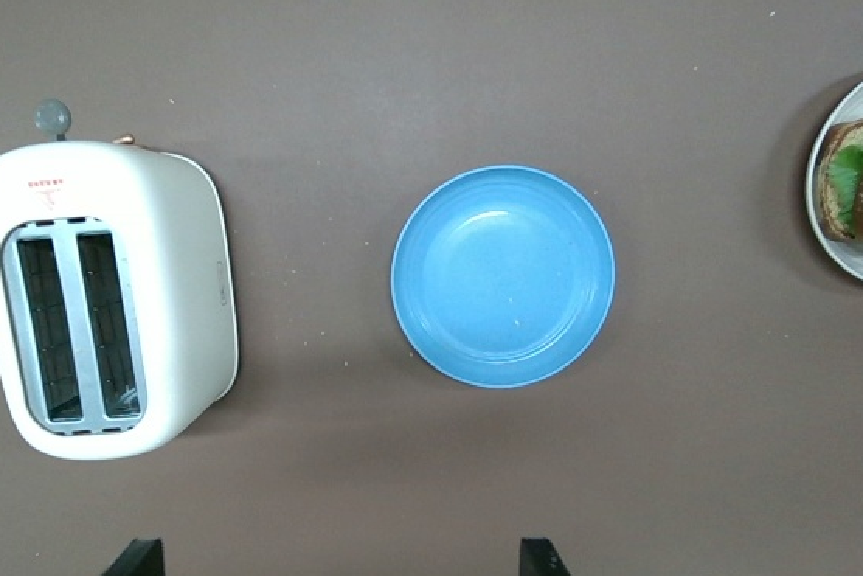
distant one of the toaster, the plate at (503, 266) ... the plate
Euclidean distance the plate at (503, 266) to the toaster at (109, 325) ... 33cm
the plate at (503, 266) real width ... 20cm
